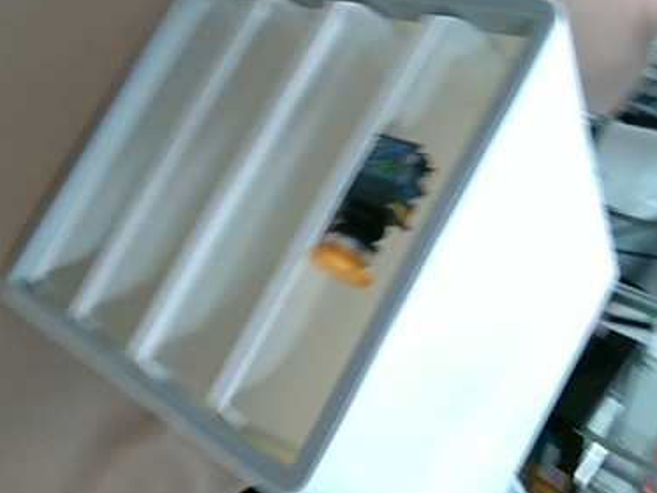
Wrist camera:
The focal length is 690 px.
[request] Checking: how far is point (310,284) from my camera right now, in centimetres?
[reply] 37.5 centimetres or so.
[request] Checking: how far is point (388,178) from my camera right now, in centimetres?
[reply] 37.2 centimetres or so.
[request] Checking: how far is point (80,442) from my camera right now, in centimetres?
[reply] 58.5 centimetres or so.
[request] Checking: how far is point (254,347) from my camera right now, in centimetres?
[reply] 36.7 centimetres or so.
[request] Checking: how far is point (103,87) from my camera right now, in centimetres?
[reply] 48.6 centimetres or so.
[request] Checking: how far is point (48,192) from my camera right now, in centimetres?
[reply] 47.9 centimetres or so.
